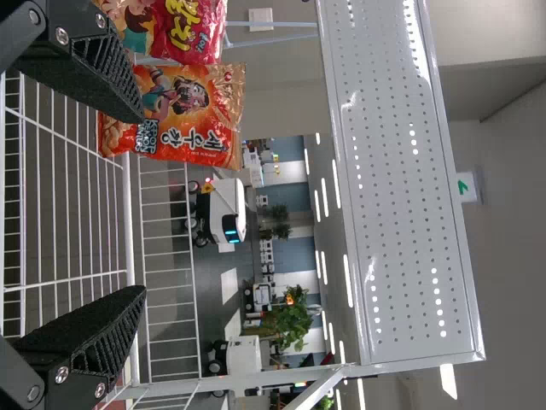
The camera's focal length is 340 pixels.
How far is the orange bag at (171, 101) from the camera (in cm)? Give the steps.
True size ~ 13.9 cm
Edge pixels: (168, 159), (173, 66)
Apparent size = sqrt((173 - 168)**2 + (159 - 66)**2) = 93 px
Depth = focal length * true size / apparent size = 340 * 13.9 / 93 = 50.8 cm
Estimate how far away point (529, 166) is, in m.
1.972
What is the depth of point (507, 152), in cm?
212.0
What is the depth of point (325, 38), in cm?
56.5
